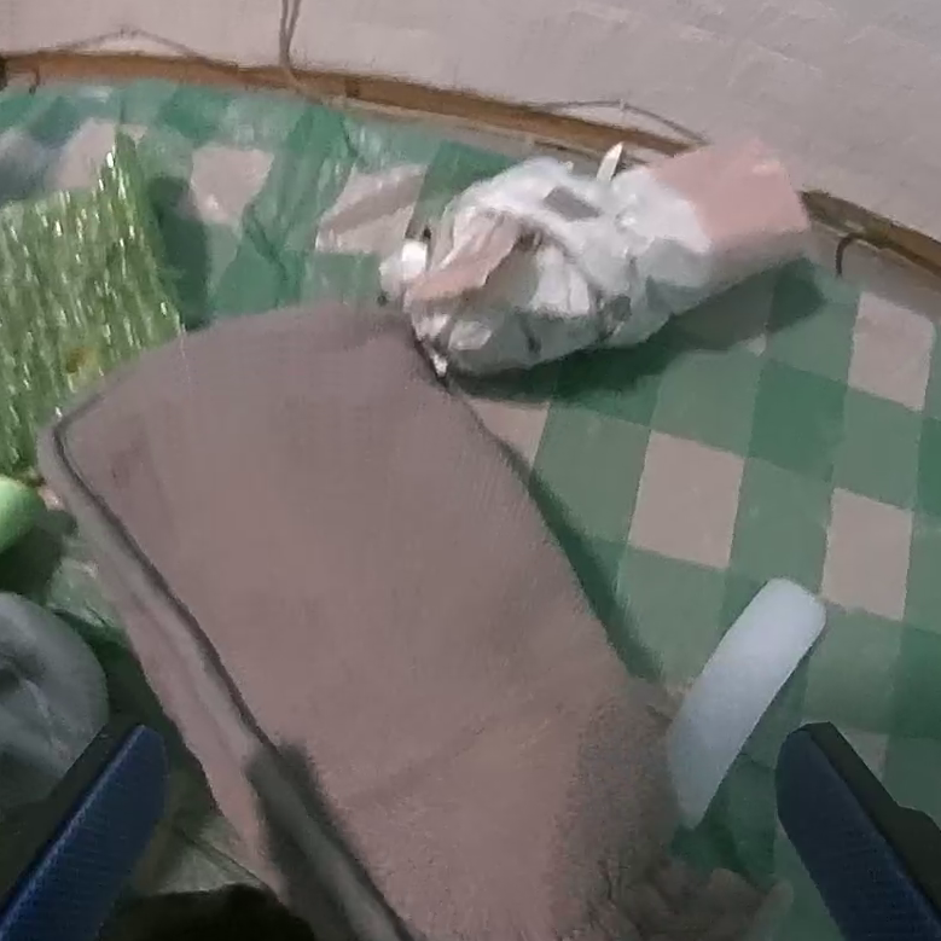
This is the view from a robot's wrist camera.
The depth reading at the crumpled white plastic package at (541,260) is 17 centimetres.
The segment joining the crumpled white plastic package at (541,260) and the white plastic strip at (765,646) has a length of 11 centimetres.
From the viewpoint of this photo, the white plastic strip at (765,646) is 18 centimetres away.
